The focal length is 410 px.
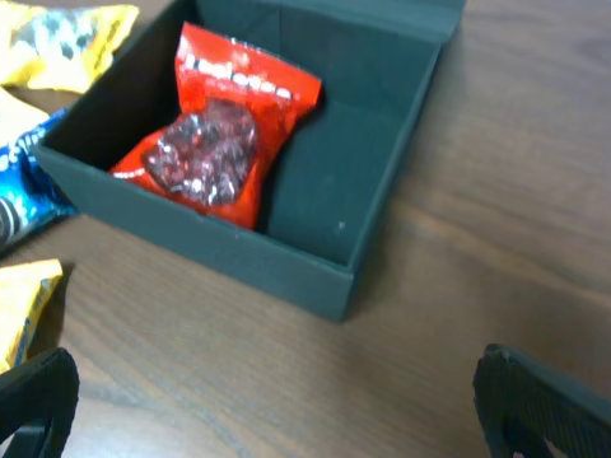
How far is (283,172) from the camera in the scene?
316 mm

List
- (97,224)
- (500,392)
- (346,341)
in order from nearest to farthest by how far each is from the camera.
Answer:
(500,392)
(346,341)
(97,224)

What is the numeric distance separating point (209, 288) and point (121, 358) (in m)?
0.068

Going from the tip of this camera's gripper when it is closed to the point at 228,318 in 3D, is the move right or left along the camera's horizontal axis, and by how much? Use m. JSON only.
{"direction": "left", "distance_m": 0.042}

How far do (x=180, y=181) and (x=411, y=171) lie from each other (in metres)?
0.173

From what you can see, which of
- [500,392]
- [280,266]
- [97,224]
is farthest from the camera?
[97,224]

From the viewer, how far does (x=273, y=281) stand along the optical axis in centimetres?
24.2

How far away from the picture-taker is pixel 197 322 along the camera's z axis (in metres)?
0.258

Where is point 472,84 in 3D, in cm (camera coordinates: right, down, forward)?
(14.4, -12.6, 36.9)

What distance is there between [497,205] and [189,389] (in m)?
0.244

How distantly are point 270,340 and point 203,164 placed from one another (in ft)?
0.397

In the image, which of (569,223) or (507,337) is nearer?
(507,337)

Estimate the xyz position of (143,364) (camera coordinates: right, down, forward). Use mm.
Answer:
(-99, 83, 244)

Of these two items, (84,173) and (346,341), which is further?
(346,341)

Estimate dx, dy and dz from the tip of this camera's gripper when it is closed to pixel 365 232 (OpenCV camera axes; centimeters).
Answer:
(3.7, -3.3, 11.2)

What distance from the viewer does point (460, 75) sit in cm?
37.5

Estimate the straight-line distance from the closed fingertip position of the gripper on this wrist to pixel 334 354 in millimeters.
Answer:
164

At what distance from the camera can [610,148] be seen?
0.337 m

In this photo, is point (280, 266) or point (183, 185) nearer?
point (280, 266)

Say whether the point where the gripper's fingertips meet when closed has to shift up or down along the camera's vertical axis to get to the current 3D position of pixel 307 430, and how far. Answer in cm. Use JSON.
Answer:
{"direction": "down", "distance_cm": 7.8}

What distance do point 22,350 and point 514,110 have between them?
1.311 ft

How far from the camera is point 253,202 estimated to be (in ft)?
0.897

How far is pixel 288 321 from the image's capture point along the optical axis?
261 millimetres

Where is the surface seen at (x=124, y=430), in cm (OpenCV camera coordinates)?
(-10.3, 11.5, 22.6)

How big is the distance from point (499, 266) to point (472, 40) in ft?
0.767

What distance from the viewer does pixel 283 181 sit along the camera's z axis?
312mm

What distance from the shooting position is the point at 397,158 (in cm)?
23.3
